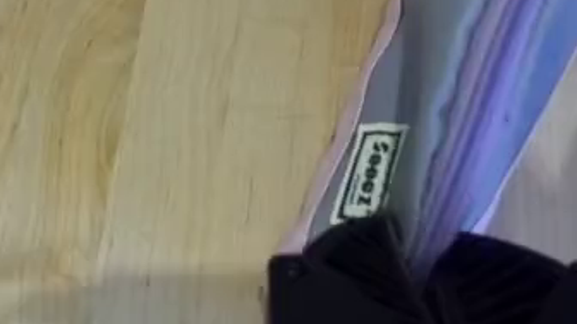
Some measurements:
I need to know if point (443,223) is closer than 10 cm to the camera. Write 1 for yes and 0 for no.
0
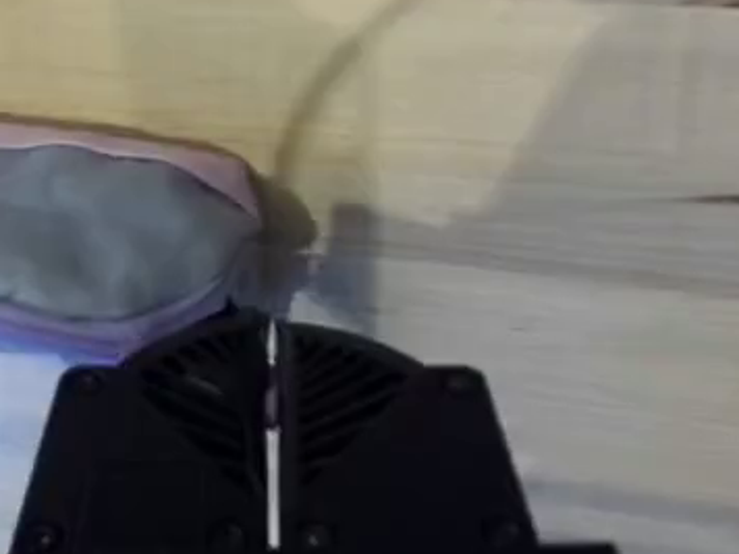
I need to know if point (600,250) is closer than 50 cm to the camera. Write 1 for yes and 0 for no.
1
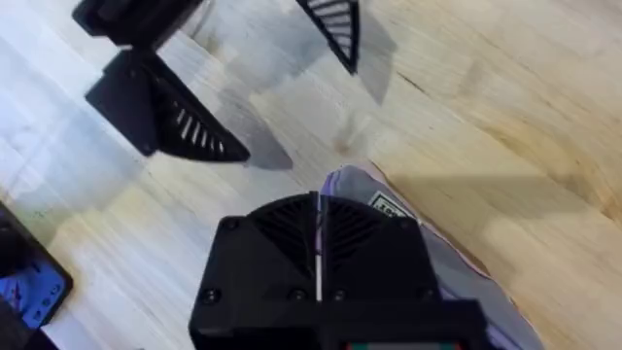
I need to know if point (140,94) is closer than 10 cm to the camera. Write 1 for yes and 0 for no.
0
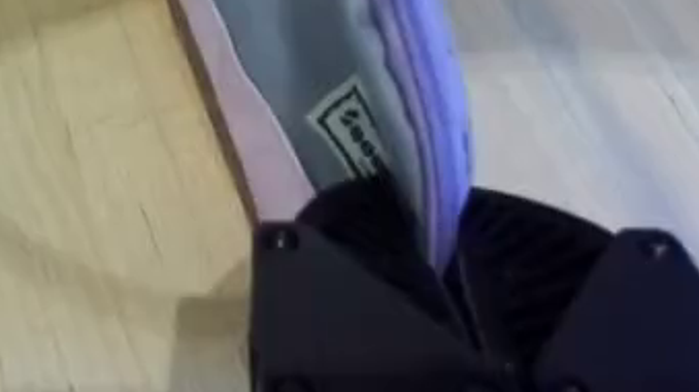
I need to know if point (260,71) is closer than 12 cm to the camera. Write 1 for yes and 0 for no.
0
